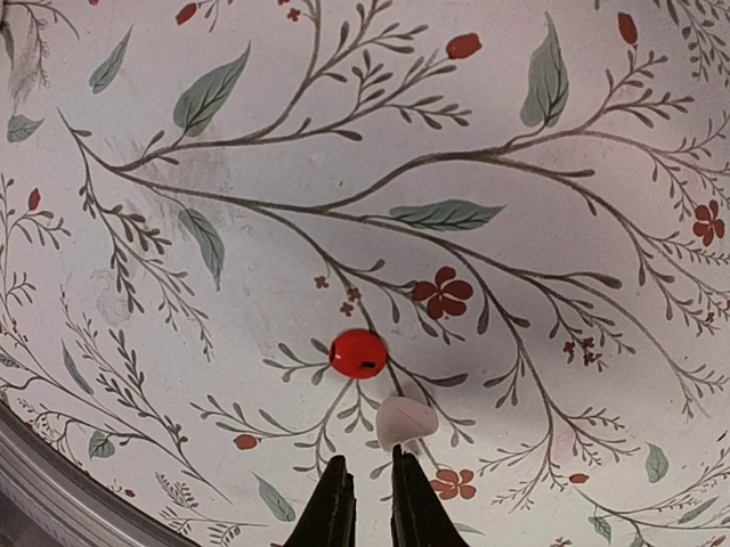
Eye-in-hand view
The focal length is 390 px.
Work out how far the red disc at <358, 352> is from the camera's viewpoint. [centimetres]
11.0 cm.

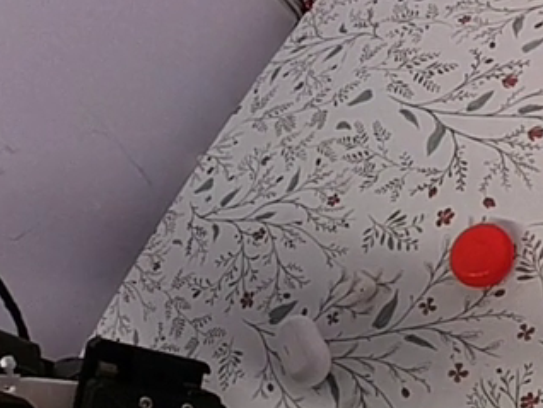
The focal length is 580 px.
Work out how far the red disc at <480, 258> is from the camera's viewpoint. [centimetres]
41.4 cm.

